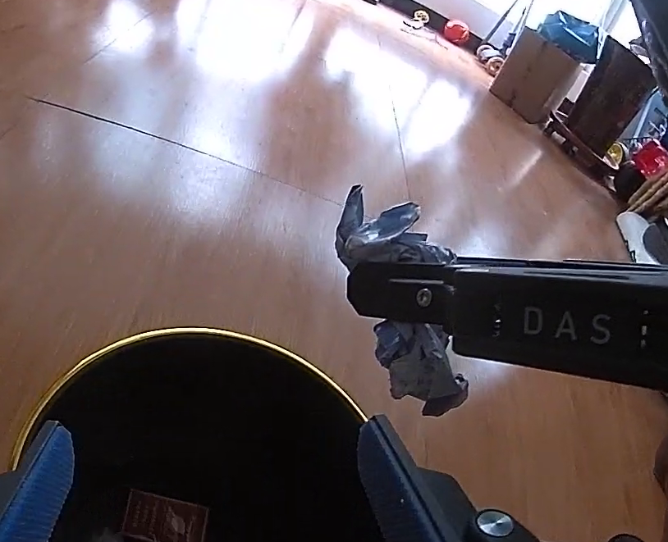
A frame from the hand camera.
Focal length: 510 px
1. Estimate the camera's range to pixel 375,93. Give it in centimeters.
About 156.7 cm from the camera.
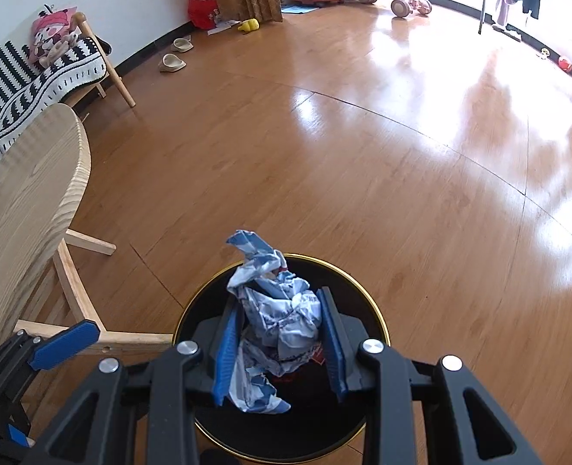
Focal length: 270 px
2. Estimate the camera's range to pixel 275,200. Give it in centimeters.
About 67.5 cm from the camera.
